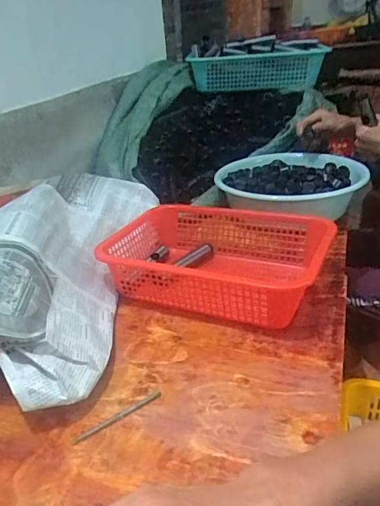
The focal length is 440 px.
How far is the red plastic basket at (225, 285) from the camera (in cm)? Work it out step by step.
Opposite edges: (96, 246), (316, 278)
Actual span ≈ 36.5 cm
Span in the image = √((316 − 96)² + (278 − 246)²) = 222 px
Depth = focal length × actual span / span in the image = 440 × 36.5 / 222 = 72.3 cm
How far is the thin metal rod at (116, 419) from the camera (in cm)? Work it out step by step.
Opposite edges: (72, 443), (161, 392)
Actual span ≈ 11.7 cm
Span in the image = √((161 − 72)² + (443 − 392)²) = 103 px
Depth = focal length × actual span / span in the image = 440 × 11.7 / 103 = 50.0 cm
